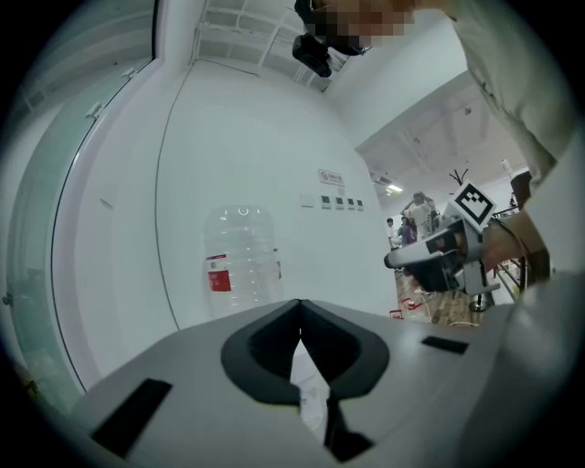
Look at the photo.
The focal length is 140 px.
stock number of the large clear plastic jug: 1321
please estimate depth for the spot at pixel (400, 200)
189.8 inches
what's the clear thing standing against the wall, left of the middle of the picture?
it's a big clear plastic water bottle with a red and white label.
At what distance from the camera does the bottle seen at (239, 261) appear?
14.4 inches
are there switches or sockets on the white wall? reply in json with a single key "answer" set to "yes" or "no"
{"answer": "yes"}
Depth-wise, which is further back, the spot at pixel (346, 241) or the spot at pixel (280, 186)?
The spot at pixel (346, 241)
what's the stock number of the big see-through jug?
the big see-through jug's stock number is 1321.
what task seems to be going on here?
someone using hand-held grippers, maybe to record a demo
